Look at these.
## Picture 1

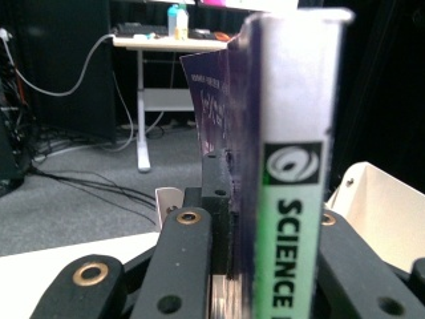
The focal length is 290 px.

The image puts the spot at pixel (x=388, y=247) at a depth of one foot.
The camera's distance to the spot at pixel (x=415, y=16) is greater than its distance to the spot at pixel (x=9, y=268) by three feet.
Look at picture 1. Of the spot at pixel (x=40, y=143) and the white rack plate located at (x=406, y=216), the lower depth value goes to the white rack plate located at (x=406, y=216).
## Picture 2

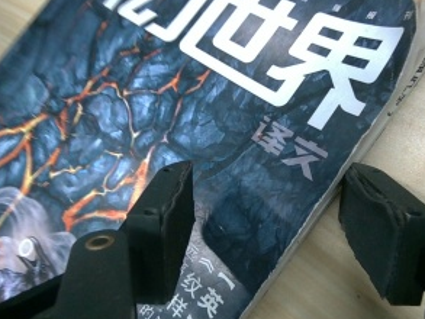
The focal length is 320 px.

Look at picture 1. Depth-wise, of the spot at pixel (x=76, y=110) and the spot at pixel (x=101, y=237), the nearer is the spot at pixel (x=101, y=237).
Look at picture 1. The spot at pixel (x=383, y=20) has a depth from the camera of four feet.
